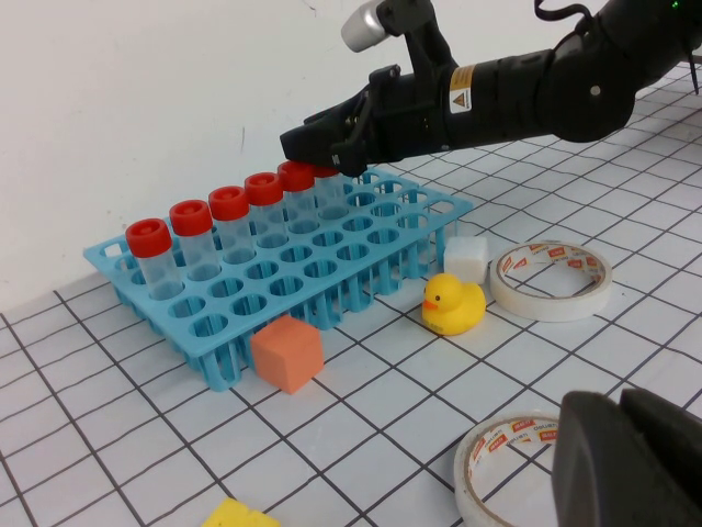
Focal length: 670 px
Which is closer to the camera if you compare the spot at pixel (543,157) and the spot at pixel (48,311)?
Between the spot at pixel (543,157) and the spot at pixel (48,311), the one that comes first in depth is the spot at pixel (48,311).
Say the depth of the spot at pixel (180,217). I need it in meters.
The distance between the lens and the spot at pixel (180,217) is 0.464 m.
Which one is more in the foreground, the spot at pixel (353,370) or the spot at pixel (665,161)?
The spot at pixel (353,370) and the spot at pixel (665,161) differ in depth, and the closer of them is the spot at pixel (353,370).
